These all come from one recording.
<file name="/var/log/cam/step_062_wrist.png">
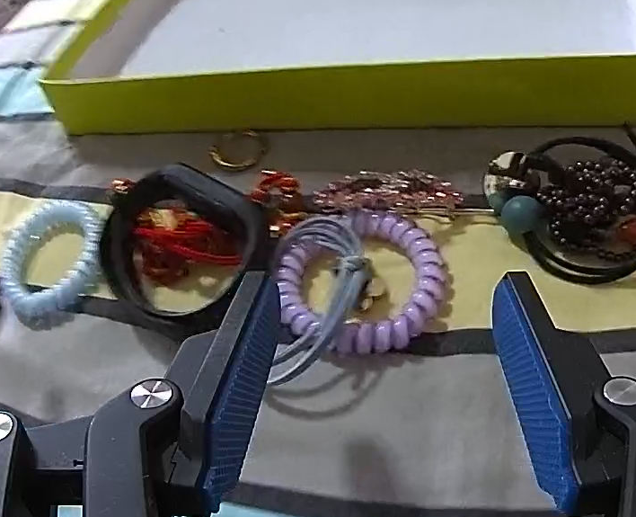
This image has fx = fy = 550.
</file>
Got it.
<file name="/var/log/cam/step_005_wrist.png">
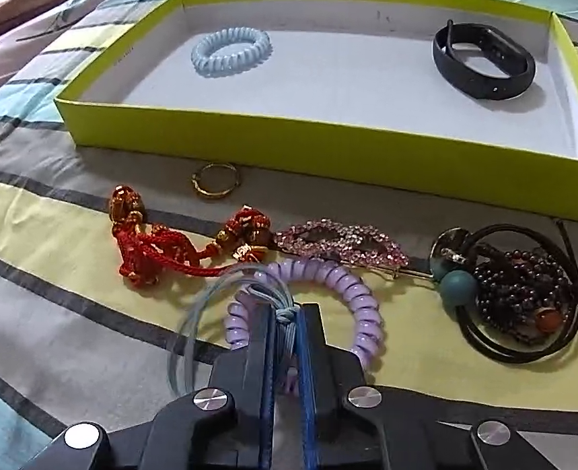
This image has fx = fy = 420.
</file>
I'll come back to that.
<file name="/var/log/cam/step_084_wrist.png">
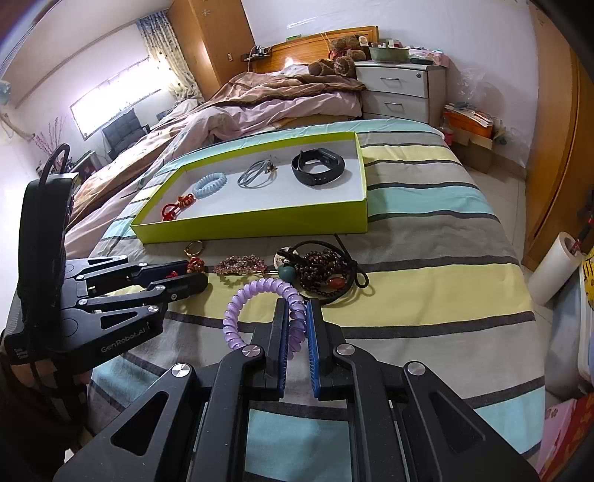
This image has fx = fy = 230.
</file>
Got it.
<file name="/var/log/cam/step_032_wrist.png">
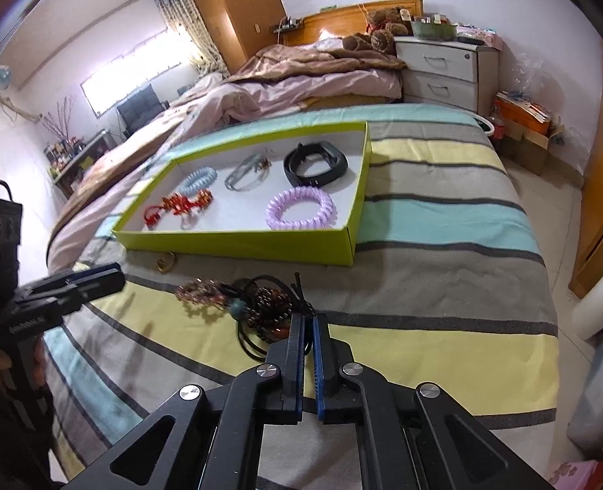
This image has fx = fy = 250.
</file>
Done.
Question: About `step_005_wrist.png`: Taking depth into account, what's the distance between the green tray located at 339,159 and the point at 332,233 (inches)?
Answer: 1.3 inches

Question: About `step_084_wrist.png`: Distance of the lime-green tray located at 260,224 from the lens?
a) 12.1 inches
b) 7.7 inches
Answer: b) 7.7 inches

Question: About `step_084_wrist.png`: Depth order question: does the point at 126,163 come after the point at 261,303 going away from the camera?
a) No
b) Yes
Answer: b) Yes

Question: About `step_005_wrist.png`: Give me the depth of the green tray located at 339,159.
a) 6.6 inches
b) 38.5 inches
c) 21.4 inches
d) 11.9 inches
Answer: a) 6.6 inches

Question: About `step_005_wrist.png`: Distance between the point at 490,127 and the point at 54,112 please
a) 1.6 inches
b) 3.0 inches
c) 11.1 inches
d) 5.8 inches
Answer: c) 11.1 inches

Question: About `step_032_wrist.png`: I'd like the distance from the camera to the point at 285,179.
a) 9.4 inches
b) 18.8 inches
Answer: a) 9.4 inches

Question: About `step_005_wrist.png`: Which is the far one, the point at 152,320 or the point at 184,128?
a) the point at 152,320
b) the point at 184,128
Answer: b) the point at 184,128

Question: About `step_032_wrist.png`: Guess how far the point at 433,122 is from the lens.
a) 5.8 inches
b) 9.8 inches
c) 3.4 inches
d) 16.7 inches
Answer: b) 9.8 inches

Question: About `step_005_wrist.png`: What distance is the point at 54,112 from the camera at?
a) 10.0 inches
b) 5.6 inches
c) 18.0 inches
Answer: a) 10.0 inches

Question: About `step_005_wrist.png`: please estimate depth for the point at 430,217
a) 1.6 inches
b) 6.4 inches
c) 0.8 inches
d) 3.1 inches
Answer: b) 6.4 inches

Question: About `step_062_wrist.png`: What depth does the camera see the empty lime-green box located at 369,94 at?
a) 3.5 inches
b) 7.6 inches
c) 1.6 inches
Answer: b) 7.6 inches

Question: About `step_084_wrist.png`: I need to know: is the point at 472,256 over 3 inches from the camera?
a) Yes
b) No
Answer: a) Yes

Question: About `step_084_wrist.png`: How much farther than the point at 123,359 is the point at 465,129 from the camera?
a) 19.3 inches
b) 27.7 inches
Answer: b) 27.7 inches

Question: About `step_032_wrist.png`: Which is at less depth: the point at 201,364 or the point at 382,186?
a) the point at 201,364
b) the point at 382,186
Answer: a) the point at 201,364

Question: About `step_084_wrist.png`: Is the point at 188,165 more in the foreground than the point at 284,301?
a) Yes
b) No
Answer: b) No

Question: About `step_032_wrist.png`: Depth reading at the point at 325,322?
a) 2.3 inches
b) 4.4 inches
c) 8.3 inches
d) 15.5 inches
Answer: b) 4.4 inches

